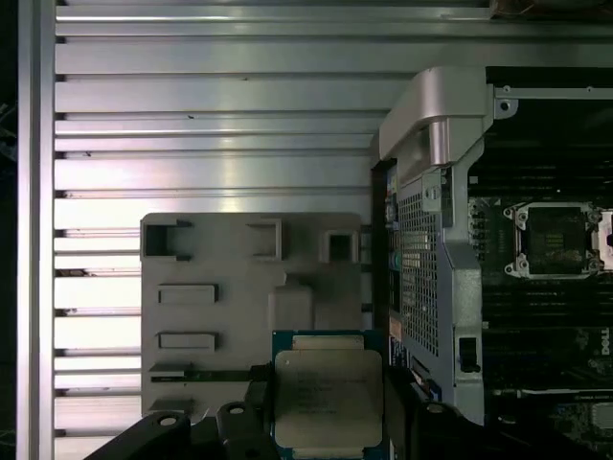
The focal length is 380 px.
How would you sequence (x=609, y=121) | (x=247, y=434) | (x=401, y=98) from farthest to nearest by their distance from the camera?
1. (x=609, y=121)
2. (x=401, y=98)
3. (x=247, y=434)

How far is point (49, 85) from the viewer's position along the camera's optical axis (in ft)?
1.25

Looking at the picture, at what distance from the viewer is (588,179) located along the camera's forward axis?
14.59 inches

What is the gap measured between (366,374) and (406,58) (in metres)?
0.35

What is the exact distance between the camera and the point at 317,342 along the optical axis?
148 mm

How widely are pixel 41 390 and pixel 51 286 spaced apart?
10.4 cm

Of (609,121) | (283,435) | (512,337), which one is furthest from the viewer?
(512,337)

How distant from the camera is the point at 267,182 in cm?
38.6

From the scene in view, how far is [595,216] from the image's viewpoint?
36.6 centimetres

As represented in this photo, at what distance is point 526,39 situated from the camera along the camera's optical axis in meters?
0.40

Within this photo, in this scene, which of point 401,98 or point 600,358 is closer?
point 401,98

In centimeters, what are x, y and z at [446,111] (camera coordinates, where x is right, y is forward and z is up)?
(8.2, 22.0, 7.2)

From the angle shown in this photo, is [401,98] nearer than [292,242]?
Yes

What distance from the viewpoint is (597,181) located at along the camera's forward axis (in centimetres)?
37.0

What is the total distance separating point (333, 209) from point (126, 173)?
213 millimetres

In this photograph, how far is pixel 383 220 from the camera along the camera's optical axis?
1.206ft

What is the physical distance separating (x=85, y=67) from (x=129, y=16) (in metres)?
0.07

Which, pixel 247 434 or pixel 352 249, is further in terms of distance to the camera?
pixel 352 249

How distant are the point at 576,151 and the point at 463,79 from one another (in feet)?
0.76

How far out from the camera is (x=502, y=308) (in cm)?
36.7

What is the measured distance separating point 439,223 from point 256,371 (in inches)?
5.88

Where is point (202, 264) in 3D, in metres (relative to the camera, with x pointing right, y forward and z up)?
(-0.103, 0.375, -0.030)

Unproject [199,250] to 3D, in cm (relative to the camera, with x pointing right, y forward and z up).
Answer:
(-10.6, 37.5, -1.6)
